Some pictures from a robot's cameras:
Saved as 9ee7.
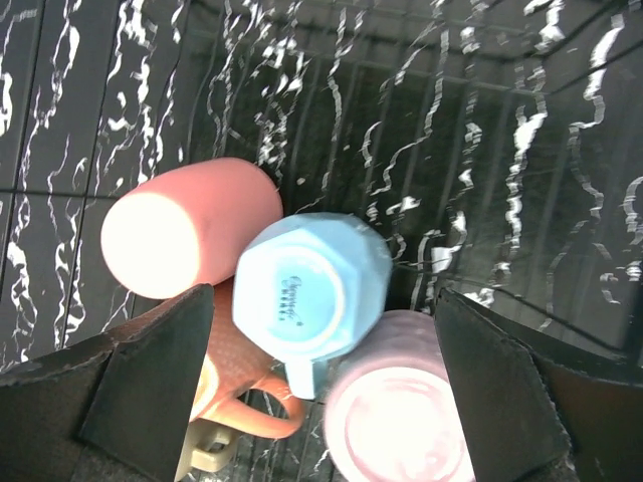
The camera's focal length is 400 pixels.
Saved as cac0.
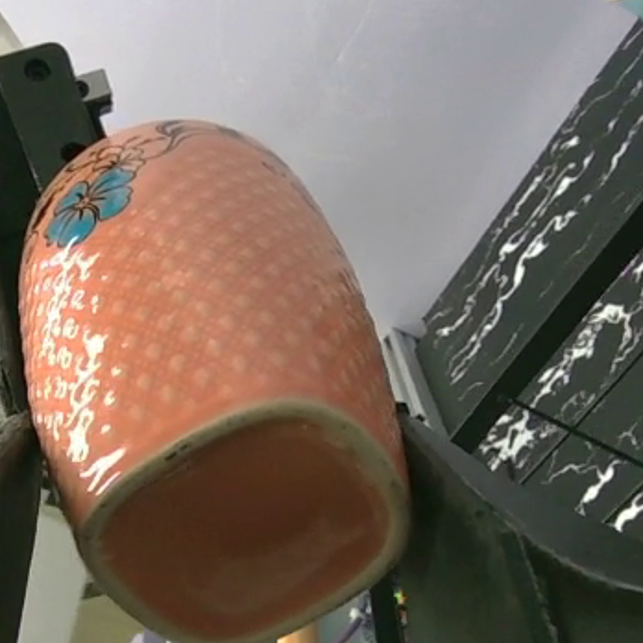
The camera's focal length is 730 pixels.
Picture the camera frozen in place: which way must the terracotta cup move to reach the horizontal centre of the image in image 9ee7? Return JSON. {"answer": "right"}
